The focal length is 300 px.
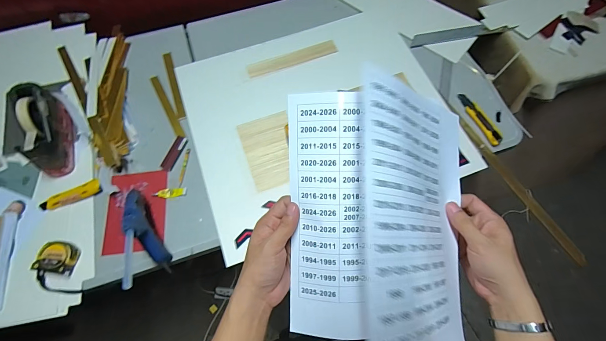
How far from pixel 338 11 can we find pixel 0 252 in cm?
109.1

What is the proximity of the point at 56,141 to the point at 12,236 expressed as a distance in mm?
236

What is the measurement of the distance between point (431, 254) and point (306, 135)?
0.195m

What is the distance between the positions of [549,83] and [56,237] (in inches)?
52.39

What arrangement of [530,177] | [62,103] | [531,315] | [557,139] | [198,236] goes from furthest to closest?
[530,177] > [557,139] > [62,103] > [198,236] > [531,315]

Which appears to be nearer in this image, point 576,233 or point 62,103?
point 62,103

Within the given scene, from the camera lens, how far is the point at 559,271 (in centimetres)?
137.1

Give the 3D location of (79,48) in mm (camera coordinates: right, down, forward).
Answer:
(-668, -366, 892)

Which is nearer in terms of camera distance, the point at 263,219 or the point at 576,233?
the point at 263,219

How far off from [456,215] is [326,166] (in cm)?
17.7

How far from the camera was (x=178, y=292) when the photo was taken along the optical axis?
128.8 cm

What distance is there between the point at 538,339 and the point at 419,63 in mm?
740

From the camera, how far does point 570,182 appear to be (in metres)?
1.372

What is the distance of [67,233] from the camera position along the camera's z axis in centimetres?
69.2

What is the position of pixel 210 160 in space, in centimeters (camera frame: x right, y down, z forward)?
(-23.2, -2.6, 75.2)

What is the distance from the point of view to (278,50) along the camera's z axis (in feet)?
2.911

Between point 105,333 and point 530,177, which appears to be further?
point 530,177

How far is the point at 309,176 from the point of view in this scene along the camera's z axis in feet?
1.176

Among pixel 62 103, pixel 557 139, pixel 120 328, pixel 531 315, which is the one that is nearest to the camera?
pixel 531 315

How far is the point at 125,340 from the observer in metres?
1.201

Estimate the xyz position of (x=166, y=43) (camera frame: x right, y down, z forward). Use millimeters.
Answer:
(-411, -383, 899)

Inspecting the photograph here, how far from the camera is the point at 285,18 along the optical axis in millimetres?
940

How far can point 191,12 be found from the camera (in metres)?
1.404
